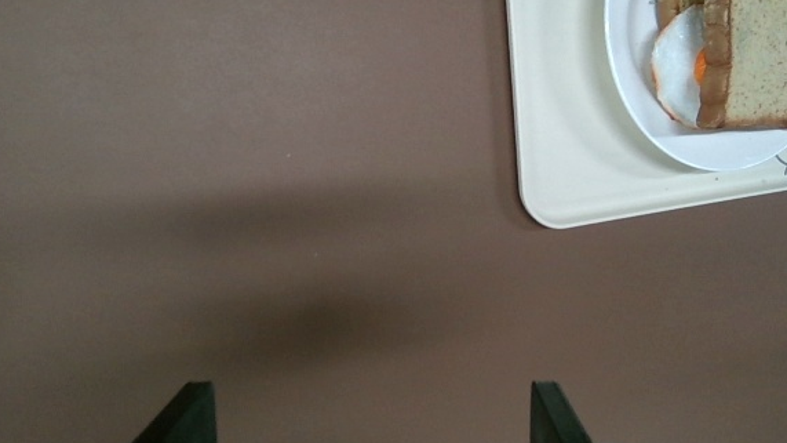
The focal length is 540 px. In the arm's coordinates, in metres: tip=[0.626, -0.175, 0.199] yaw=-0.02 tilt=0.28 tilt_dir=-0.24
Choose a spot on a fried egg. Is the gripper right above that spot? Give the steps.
Fried egg: at (677, 53)
Going straight down, the gripper lands at: (312, 243)
Gap right in the picture ≈ 0.267 m
Gap up in the picture ≈ 0.124 m
Picture right, in the arm's axes = (cos(yaw), sin(yaw)) = (cos(-0.02), sin(-0.02)) = (1.000, -0.020)
Picture up, in the arm's axes = (-sin(yaw), cos(yaw)) = (0.020, 1.000)
Move = gap right · picture right + gap up · picture up = 0.267 · (1.000, -0.020) + 0.124 · (0.020, 1.000) = (0.269, 0.119) m
New position = tip + move = (0.626, -0.175) + (0.269, 0.119) = (0.895, -0.056) m
Distance to move = √(0.269² + 0.119²) = 0.294 m
Lined up (within 0.02 m)? 0.294 ≥ 0.02, so no
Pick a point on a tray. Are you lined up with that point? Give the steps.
Tray: at (589, 167)
Going straight down, the gripper lands at: (312, 243)
Gap right in the picture ≈ 0.211 m
Gap up in the picture ≈ 0.040 m
Picture right, in the arm's axes = (cos(yaw), sin(yaw)) = (cos(-0.02), sin(-0.02)) = (1.000, -0.020)
Picture up, in the arm's axes = (-sin(yaw), cos(yaw)) = (0.020, 1.000)
Move = gap right · picture right + gap up · picture up = 0.211 · (1.000, -0.020) + 0.040 · (0.020, 1.000) = (0.212, 0.036) m
New position = tip + move = (0.626, -0.175) + (0.212, 0.036) = (0.838, -0.139) m
Distance to move = √(0.212² + 0.036²) = 0.215 m
Lined up (within 0.02 m)? 0.215 ≥ 0.02, so no
